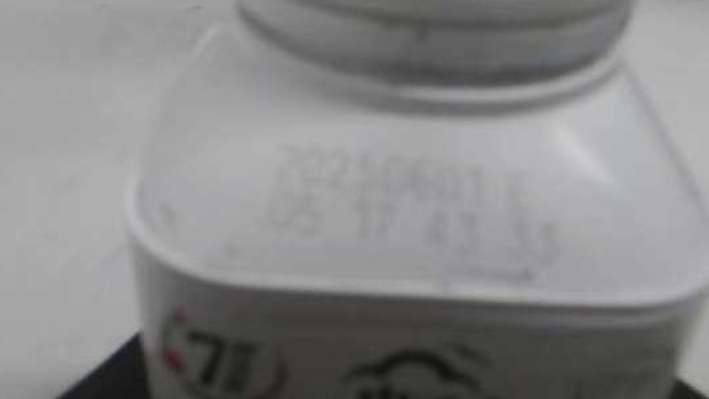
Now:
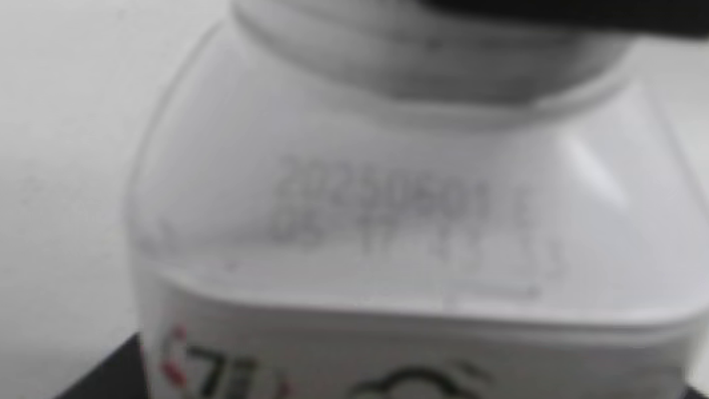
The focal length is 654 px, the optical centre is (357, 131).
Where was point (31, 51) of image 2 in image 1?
out of view
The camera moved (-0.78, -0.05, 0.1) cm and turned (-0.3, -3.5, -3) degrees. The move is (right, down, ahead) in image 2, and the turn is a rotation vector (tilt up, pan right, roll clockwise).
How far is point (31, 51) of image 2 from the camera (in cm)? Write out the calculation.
Match in image 1: out of view, so can't triangulate
Estimated depth ≈ 26.4 cm
